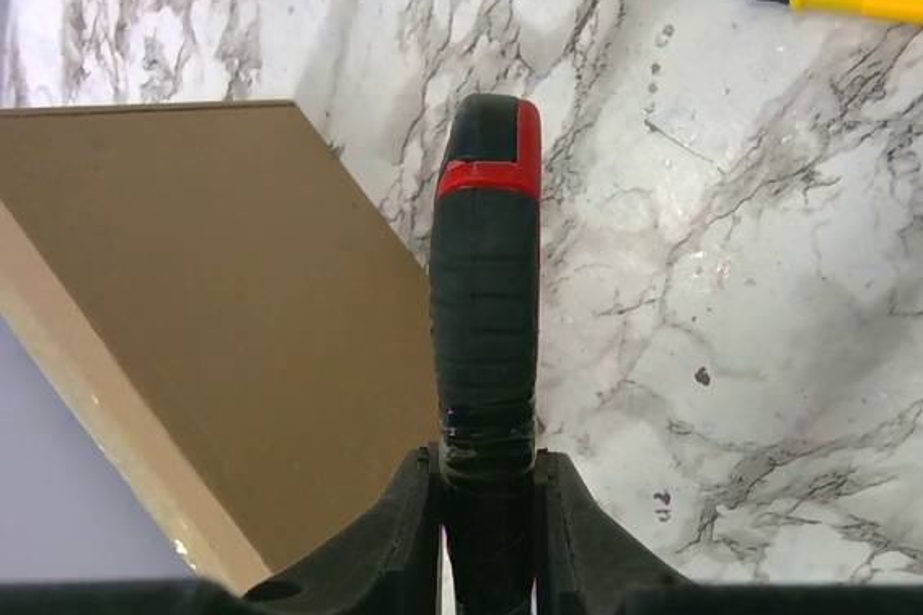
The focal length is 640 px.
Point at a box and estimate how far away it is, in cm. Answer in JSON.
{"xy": [207, 287], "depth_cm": 29.6}
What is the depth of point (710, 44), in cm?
26.4
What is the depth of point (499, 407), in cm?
10.9
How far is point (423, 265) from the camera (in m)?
0.39
